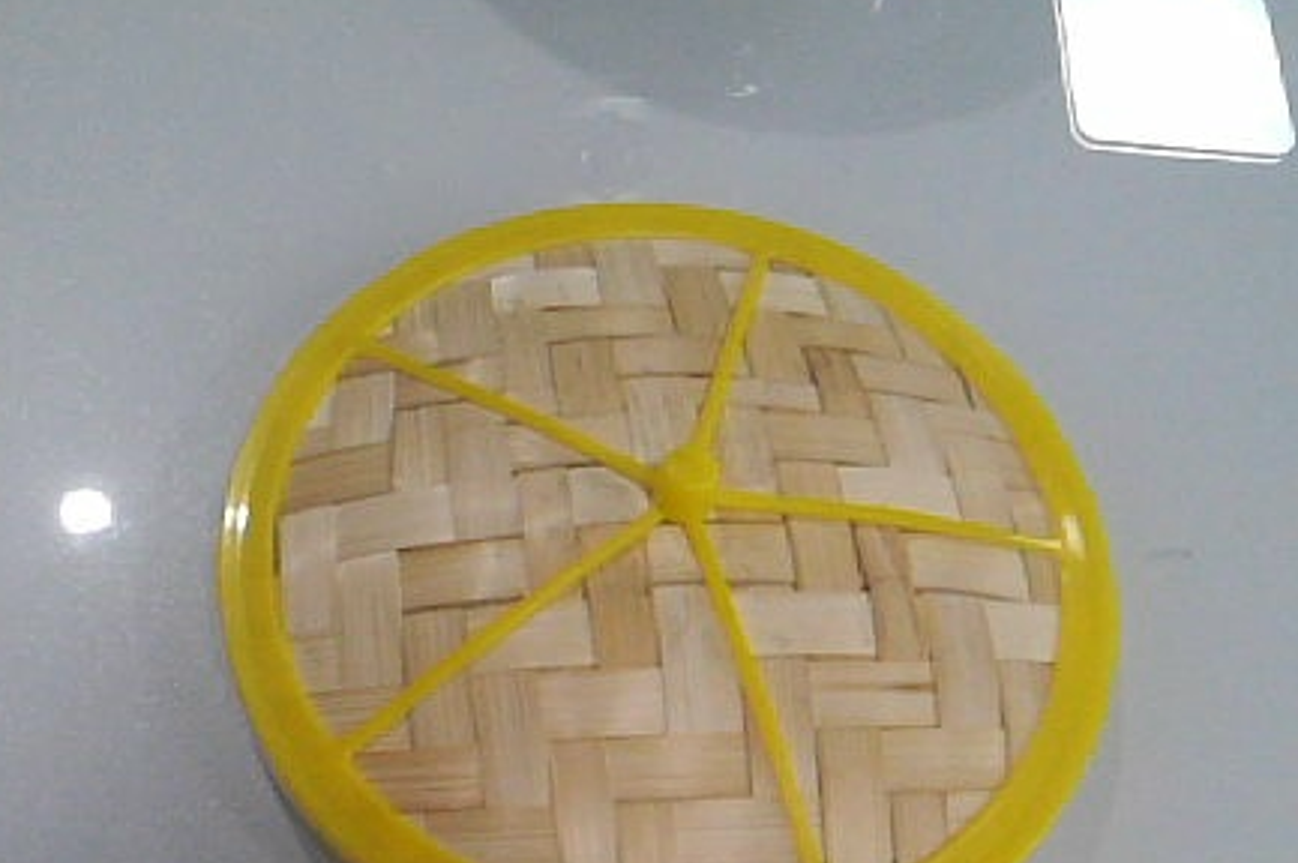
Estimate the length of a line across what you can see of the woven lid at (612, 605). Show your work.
Physical size: about 21.8 cm
Edge pixels: (250, 706), (1076, 476)
Size in the image = sqrt((1076 - 250)^2 + (706 - 476)^2) = 857 px
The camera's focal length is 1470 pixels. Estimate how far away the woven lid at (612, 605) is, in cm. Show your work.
Depth = focal length * physical size / size in the image = 1470 * 21.8 / 857 = 37.4 cm
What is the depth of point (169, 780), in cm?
35.4
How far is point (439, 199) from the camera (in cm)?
43.8
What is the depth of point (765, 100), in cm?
46.4
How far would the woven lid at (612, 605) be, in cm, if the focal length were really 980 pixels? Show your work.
Depth = focal length * physical size / size in the image = 980 * 21.8 / 857 = 24.9 cm
